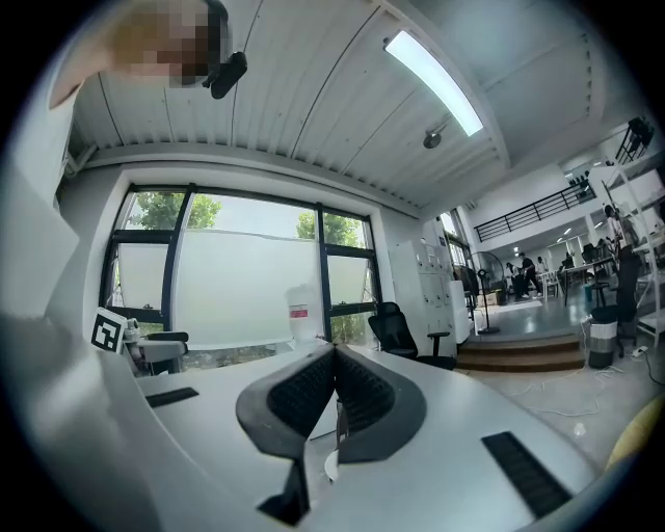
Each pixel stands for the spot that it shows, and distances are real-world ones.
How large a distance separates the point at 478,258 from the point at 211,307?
795.5 centimetres

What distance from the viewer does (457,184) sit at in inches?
85.24

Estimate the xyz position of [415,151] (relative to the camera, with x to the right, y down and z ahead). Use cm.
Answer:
(102.7, -147.5, 161.6)

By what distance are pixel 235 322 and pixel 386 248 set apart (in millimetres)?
2155

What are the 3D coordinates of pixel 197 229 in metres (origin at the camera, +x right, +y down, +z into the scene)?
(-1.528, -0.409, 1.390)

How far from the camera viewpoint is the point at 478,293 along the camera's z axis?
3285 millimetres

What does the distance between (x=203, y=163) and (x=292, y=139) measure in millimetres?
1036

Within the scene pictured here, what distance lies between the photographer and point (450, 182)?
2134 millimetres

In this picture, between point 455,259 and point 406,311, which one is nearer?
point 406,311

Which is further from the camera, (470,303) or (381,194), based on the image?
(470,303)

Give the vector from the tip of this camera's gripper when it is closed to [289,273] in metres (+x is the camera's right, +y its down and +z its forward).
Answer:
(-0.535, 0.042, 1.703)

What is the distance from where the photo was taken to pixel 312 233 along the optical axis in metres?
2.082

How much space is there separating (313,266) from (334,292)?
44.5 cm

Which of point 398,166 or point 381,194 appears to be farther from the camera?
point 381,194

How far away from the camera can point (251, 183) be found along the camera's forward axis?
1613 millimetres

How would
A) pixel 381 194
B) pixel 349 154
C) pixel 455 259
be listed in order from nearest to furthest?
pixel 349 154, pixel 381 194, pixel 455 259

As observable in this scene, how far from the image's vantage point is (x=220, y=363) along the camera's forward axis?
122.7 cm

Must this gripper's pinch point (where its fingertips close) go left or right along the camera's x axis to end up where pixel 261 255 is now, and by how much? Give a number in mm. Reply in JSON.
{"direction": "left", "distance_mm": 842}

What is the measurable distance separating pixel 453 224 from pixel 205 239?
291.20 inches

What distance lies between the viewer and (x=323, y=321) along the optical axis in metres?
1.798

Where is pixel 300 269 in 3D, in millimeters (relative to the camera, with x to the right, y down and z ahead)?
(-421, 48, 1890)

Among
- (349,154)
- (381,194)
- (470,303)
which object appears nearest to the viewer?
(349,154)

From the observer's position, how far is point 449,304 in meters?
2.013

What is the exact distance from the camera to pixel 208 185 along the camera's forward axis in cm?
146.2

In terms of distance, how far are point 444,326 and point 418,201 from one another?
2282 millimetres

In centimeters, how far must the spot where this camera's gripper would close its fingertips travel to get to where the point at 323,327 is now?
181.6

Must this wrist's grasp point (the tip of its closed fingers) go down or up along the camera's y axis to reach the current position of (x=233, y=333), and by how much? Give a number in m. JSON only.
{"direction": "down", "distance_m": 0.640}
